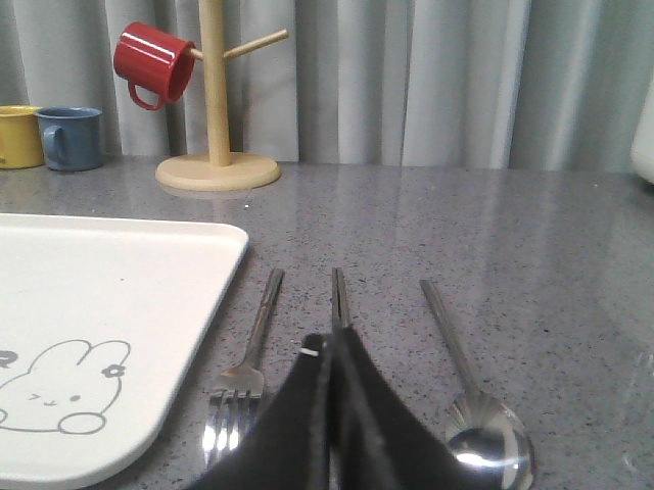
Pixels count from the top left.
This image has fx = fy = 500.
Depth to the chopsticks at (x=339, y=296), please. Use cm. 34.4 centimetres.
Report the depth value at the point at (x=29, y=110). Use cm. 66.4 centimetres.
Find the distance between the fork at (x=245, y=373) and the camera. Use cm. 26.7 centimetres.
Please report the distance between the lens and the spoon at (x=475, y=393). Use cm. 25.7 centimetres.
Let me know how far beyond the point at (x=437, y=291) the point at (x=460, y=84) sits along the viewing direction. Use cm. 30.1 centimetres.
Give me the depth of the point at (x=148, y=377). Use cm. 26.0 centimetres.
